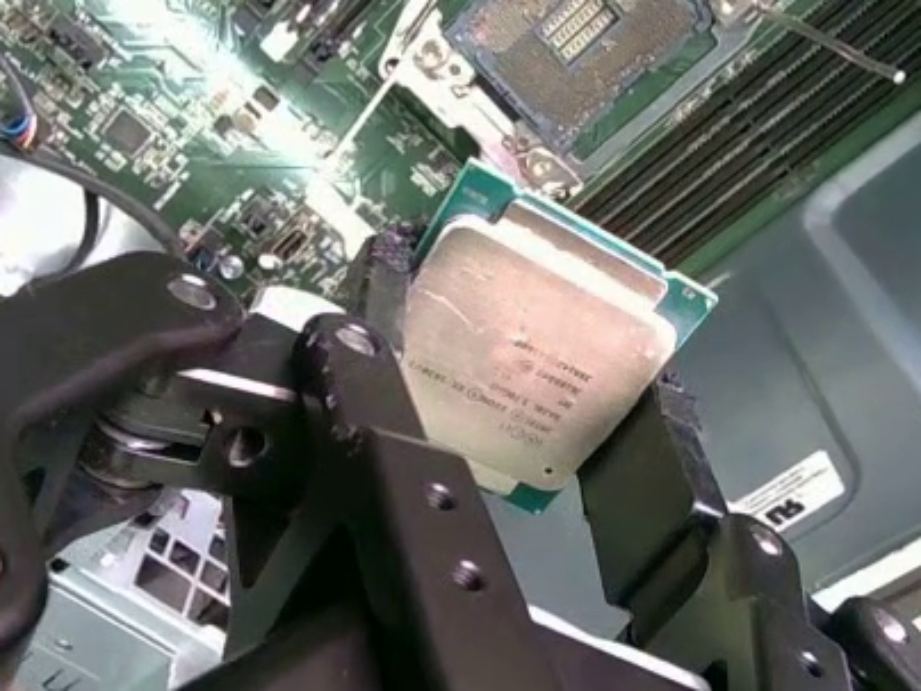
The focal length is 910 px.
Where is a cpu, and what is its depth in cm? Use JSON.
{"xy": [536, 347], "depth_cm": 14.6}
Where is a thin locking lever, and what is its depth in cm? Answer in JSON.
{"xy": [846, 55], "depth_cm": 26.1}
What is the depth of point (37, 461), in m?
0.09
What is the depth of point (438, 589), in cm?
7.7
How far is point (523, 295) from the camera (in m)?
0.14
